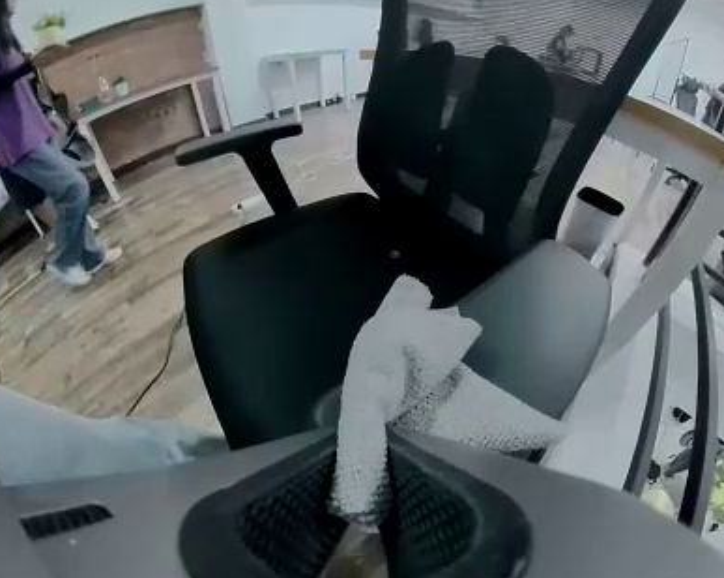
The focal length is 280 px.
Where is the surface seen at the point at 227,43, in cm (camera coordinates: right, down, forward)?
(-135.4, -244.2, 215.1)

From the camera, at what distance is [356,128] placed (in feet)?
8.410

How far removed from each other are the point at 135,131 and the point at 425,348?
3.421 meters

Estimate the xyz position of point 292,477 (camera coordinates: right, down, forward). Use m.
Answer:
(-0.020, 0.053, 0.070)

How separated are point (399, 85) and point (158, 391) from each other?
105.8 cm

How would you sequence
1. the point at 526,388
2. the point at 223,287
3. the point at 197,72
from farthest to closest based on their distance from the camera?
1. the point at 197,72
2. the point at 223,287
3. the point at 526,388

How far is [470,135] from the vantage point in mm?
369

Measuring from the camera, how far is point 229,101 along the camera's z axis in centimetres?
250.8

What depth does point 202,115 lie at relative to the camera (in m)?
2.484

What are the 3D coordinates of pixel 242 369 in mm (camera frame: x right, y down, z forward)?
(-156, 105, 347)

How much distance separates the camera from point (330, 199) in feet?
2.043

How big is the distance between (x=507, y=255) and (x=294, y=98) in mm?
3162

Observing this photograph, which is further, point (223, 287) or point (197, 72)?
point (197, 72)

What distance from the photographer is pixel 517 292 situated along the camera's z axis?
170 millimetres

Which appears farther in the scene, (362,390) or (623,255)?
(623,255)

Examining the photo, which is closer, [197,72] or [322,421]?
[322,421]

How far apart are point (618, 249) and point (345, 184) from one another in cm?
153.2

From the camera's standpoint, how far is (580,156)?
0.844 feet

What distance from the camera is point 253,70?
2498 millimetres

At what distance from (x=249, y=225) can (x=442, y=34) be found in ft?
1.604

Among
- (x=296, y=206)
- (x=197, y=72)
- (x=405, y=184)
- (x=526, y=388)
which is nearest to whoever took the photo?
(x=526, y=388)

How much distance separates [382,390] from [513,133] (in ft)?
1.225

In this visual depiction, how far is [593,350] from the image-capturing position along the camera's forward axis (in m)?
0.141
